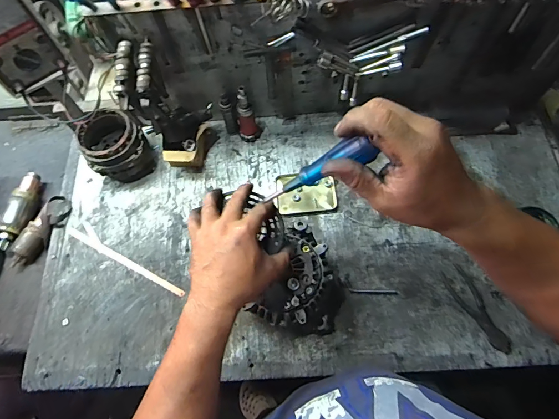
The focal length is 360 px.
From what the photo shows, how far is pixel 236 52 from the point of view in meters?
0.70

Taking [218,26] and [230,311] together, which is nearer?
[230,311]

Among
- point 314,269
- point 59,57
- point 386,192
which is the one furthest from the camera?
point 59,57

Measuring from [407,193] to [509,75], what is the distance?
640 millimetres

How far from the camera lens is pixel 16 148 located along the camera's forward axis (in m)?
0.95

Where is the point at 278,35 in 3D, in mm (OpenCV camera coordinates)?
(-3, -318, 667)

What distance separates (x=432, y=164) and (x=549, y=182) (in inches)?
27.24

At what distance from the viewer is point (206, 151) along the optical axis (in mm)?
862

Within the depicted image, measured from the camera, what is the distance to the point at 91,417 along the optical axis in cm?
140.8

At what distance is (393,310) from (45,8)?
3.637 feet

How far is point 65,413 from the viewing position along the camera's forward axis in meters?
1.38

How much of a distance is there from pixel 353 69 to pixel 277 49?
0.14m

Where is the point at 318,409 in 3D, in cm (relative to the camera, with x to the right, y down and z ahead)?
(4.4, 22.6, 41.1)

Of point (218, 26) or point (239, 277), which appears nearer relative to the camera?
point (239, 277)

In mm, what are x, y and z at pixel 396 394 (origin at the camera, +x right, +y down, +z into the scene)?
(127, 201, 396)

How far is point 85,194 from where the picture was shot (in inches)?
33.09

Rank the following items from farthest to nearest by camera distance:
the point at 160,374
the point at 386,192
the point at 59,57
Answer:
the point at 59,57
the point at 160,374
the point at 386,192

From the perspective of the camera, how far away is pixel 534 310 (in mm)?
362

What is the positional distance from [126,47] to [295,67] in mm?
323

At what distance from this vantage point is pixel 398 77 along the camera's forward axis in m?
0.81

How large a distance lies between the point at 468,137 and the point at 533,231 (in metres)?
0.59

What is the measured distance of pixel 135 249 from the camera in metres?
0.78
